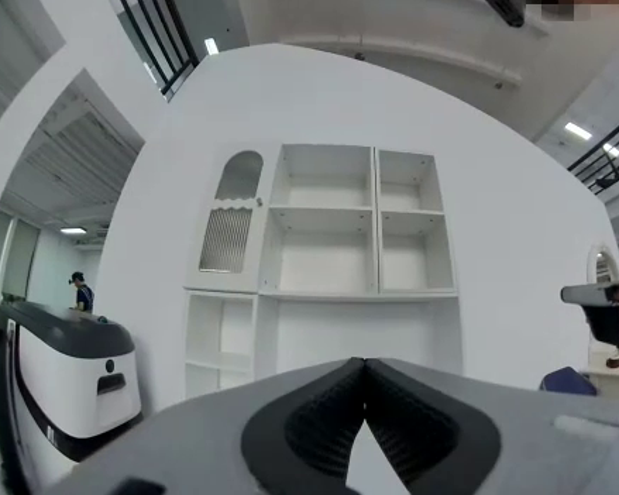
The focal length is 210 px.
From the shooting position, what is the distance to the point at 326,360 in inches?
32.39

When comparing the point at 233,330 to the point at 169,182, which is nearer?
the point at 233,330

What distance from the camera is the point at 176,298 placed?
3.277ft

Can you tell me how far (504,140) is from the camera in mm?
1111

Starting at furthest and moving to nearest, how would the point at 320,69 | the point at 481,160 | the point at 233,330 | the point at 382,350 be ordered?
the point at 320,69 > the point at 481,160 > the point at 233,330 > the point at 382,350

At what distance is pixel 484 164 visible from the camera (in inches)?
41.00

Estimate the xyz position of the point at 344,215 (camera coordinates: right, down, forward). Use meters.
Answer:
(0.132, -0.126, 0.807)

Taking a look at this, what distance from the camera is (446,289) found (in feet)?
2.004

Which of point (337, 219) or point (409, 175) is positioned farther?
point (409, 175)

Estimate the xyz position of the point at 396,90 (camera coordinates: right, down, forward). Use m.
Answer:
(0.613, -1.243, 1.354)

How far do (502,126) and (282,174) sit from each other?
1.831 meters

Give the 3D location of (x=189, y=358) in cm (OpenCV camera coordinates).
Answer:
(-43.5, 37.7, 68.0)

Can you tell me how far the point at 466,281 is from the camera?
83.0 centimetres

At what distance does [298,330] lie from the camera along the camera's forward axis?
0.880m

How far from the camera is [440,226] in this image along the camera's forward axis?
73.1cm

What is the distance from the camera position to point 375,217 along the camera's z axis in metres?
0.730

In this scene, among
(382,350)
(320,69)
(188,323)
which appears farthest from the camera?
(320,69)

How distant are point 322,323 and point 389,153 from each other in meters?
0.799

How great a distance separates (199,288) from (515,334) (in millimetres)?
1421

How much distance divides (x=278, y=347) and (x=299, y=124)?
126.9 centimetres

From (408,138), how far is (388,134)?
129 mm

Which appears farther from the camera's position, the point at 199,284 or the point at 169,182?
the point at 169,182

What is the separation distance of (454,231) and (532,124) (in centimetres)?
582.3
